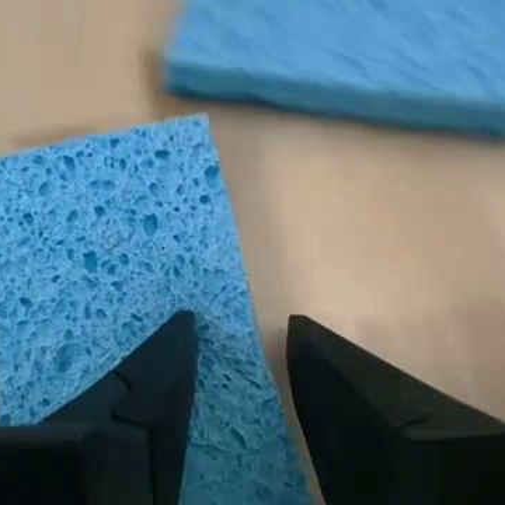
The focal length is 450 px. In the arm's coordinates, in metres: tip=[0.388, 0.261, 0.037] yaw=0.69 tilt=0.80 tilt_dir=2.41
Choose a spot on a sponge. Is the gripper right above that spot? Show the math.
Sponge: at (417, 63)
Where the gripper would land: (241, 337)
Offset right in the picture ≈ 0.059 m
Offset up in the picture ≈ 0.086 m
Picture right, in the arm's axes = (cos(yaw), sin(yaw)) = (cos(0.69), sin(0.69)) = (0.771, 0.637)
Picture up, in the arm's axes = (-sin(yaw), cos(yaw)) = (-0.637, 0.771)
Move = offset right * picture right + offset up * picture up = 0.059 * (0.771, 0.637) + 0.086 * (-0.637, 0.771) = (-0.009, 0.104) m
Goal = tip + move = (0.388, 0.261) + (-0.009, 0.104) = (0.379, 0.365) m
Distance to move = sqrt((-0.009)^2 + 0.104^2) = 0.104 m
Lined up (within 0.02 m)? 0.104 >= 0.02, so no
